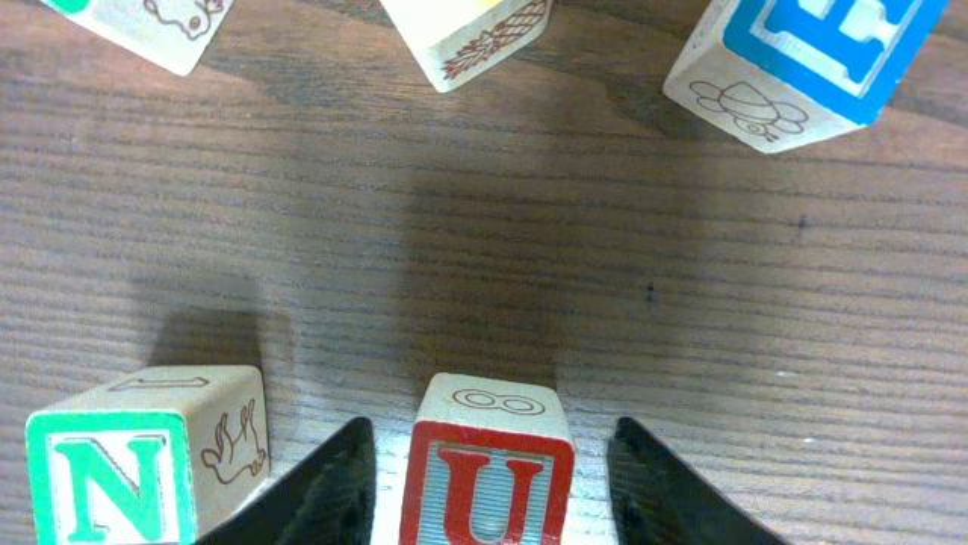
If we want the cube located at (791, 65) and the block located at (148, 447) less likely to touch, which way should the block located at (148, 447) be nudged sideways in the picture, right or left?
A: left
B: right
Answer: A
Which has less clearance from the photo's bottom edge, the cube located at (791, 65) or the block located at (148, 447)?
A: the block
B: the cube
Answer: A
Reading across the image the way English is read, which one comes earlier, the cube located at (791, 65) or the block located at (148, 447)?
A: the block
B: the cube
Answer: A
